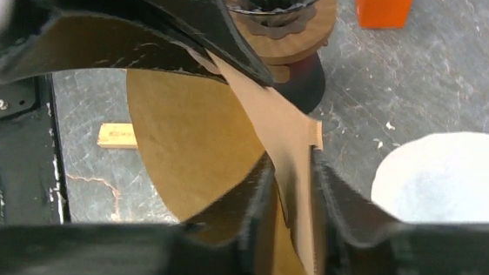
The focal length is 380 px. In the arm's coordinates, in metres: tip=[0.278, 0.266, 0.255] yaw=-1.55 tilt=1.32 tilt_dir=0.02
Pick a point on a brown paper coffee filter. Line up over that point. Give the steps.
Brown paper coffee filter: at (200, 148)
Where the gripper would land: (301, 236)
Offset right in the image ≈ -0.040 m
Offset up in the image ≈ 0.007 m
Image right, in the arm's axes = (cos(yaw), sin(yaw)) = (cos(-1.55), sin(-1.55)) = (0.021, -1.000)
Image up, in the arm's axes = (-sin(yaw), cos(yaw)) = (1.000, 0.021)
Move = offset right × image right + offset up × image up = -0.040 × (0.021, -1.000) + 0.007 × (1.000, 0.021) = (0.006, 0.040) m
New position = tip + move = (0.278, 0.266) + (0.006, 0.040) = (0.284, 0.306) m
Length of the move = √(0.006² + 0.040²) = 0.040 m
Lined up before the move (within 0.02 m)? 0.040 ≥ 0.02, so no
